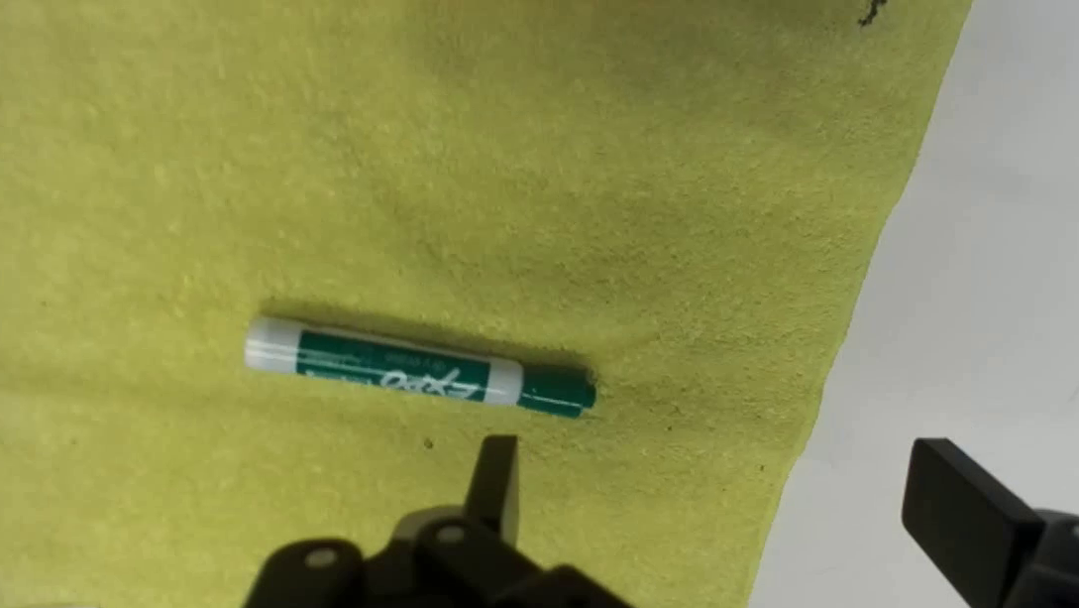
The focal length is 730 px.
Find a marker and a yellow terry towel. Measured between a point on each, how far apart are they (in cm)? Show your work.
Marker: pixel (294, 348), depth ≈ 24.5 cm
Yellow terry towel: pixel (581, 182), depth ≈ 24.5 cm
Difference in the image plane ≈ 11.2 cm
Depth difference = 24.5 − 24.5 = 0.0 cm
Straight-line distance = √(difference in the image plane² + depth difference²) = √(11.2² + 0.0²) = 11.2 cm
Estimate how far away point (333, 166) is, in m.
0.234
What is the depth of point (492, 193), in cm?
24.3
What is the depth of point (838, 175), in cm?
25.5
